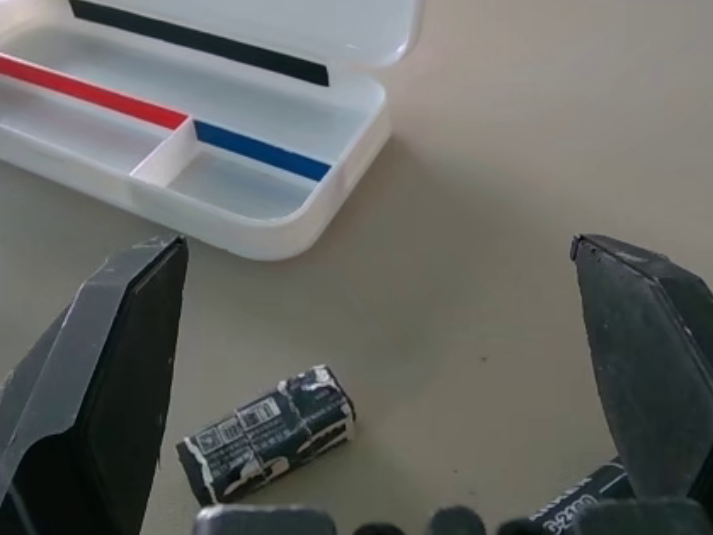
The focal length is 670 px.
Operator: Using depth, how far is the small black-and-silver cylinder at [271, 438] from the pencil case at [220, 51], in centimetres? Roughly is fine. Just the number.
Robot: 18
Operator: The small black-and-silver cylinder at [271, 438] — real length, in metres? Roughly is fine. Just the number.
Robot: 0.04
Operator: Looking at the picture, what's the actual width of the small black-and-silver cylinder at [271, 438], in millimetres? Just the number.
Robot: 19
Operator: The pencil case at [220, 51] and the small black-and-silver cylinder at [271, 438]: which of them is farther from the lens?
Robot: pencil case
